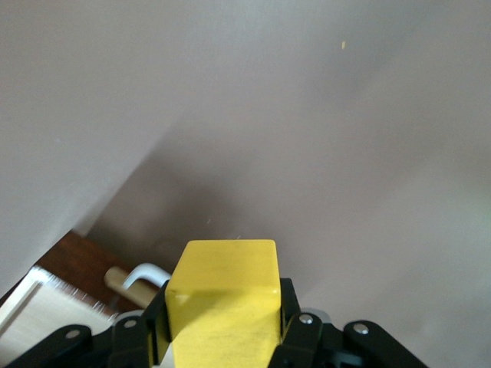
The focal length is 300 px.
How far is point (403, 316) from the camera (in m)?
0.557
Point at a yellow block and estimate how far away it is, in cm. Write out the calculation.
Position in the image: (222, 293)
Edges: (166, 303), (280, 303)
Span in pixels = 280 - 166 = 114 px
Actual span ≈ 4.9 cm
Distance from the camera = focal length × actual span / span in pixels = 300 × 4.9 / 114 = 12.9 cm
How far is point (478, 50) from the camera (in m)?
0.408
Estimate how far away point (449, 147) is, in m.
0.452
